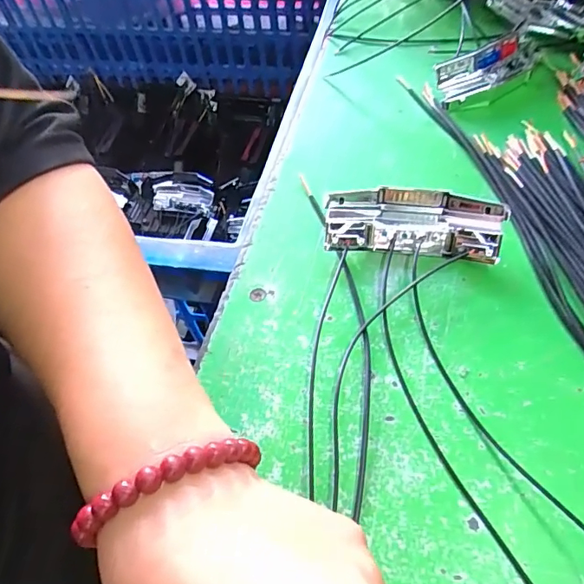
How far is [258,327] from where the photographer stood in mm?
263

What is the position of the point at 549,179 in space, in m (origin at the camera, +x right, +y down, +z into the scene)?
(0.163, -0.071, 0.305)

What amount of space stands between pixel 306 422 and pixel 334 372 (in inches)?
1.15

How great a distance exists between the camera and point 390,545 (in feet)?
0.66

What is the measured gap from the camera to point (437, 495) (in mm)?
208

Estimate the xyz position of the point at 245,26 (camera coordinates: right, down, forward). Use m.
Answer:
(-0.086, -0.495, 0.902)

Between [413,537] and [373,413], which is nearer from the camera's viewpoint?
[413,537]

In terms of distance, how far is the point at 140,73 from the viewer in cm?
97.9

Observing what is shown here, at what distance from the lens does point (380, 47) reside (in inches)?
16.09

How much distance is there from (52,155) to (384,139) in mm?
218

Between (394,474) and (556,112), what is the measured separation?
283 mm

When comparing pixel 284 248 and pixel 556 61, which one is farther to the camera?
pixel 556 61

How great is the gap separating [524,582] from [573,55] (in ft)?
1.23

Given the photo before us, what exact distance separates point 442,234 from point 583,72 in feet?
0.56

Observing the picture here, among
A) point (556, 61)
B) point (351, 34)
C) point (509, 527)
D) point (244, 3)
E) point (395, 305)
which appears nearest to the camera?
point (509, 527)

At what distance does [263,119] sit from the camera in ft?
3.04

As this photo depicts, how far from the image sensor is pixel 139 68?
38.15 inches

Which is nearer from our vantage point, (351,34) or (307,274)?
(307,274)

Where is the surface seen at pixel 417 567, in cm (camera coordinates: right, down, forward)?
(5.0, 11.0, 19.4)

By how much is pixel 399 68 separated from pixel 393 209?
0.16 meters

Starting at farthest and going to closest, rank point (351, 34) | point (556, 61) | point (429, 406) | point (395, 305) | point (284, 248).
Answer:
point (351, 34)
point (556, 61)
point (284, 248)
point (395, 305)
point (429, 406)

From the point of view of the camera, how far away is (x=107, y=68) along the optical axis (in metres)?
0.98

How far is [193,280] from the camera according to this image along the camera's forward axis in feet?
1.19
